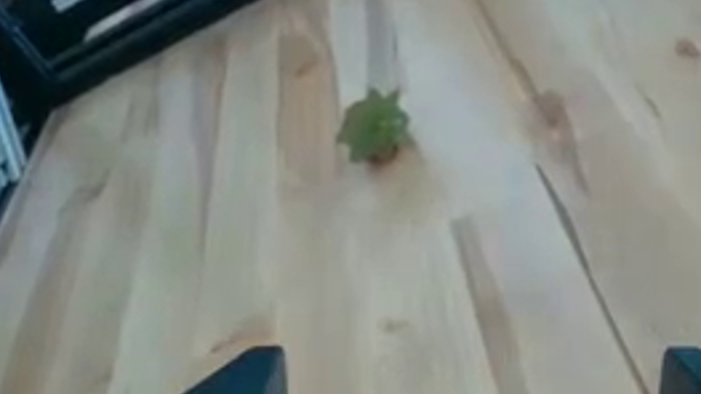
Input: I'd like the distance from the camera to the surface at 481,161. I need it in m. A rough figure will do.
Output: Depth: 0.40 meters.
Input: The surface at 310,11 is it farther from camera than the surface at 662,208? Return a boolean.
Output: true
Input: How far back from the lens is the surface at 126,30 in m? A rough figure will do.
Output: Depth: 0.80 meters.
Input: Which of the surface at 211,350 or the surface at 651,227 is the shorter distance from the camera?
Output: The surface at 651,227 is in front.
Input: What depth would a depth sensor at the camera report for the surface at 102,139 in m? A rough figure will do.
Output: The surface at 102,139 sits about 0.67 meters away.
